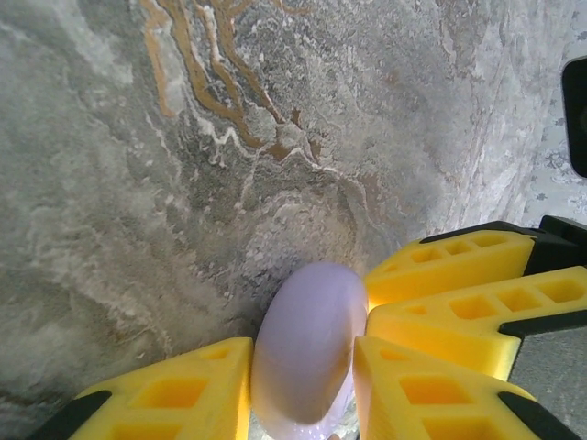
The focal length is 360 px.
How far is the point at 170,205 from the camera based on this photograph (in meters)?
0.08

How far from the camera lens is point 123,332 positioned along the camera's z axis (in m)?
0.08

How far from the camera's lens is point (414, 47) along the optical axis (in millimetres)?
150

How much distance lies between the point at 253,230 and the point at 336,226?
0.142 ft

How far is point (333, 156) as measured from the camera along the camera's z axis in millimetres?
122

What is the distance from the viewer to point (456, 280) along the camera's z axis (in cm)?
11.1

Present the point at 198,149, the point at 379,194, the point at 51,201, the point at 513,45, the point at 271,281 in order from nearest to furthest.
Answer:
1. the point at 51,201
2. the point at 198,149
3. the point at 271,281
4. the point at 379,194
5. the point at 513,45

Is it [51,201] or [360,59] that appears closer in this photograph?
[51,201]

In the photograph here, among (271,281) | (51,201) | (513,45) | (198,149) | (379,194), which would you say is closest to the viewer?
(51,201)

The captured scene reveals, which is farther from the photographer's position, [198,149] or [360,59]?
[360,59]

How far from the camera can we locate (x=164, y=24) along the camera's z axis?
67 millimetres

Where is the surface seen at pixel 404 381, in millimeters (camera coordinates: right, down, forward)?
(21, 30, 67)

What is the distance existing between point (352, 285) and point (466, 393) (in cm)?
4.1

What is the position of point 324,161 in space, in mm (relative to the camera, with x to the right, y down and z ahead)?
(11, -19, 119)

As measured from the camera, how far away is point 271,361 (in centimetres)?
8.3

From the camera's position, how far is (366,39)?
12.1 cm

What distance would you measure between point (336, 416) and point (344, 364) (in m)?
0.02

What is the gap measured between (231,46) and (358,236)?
0.09 metres

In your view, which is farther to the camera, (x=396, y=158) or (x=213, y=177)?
(x=396, y=158)

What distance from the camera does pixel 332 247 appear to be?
0.14 metres

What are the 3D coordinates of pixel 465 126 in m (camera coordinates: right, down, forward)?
(0.113, -0.060, 0.232)

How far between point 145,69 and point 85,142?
0.02 m

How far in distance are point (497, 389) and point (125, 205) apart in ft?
0.25
